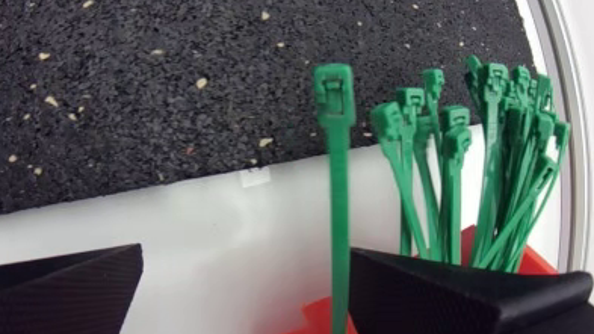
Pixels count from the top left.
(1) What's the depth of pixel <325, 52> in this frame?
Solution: 16.6 cm or so.
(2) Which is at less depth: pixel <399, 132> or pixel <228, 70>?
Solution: Going with pixel <399, 132>.
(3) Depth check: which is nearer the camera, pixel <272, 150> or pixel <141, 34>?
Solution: Pixel <141, 34> is in front.
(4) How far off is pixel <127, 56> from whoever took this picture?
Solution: Maybe 12.4 cm.
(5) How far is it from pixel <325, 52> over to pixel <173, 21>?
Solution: ~7.6 cm
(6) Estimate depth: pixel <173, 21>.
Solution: That's 13.3 cm.
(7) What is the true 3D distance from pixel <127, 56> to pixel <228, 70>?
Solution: Roughly 4.4 cm in a straight line.
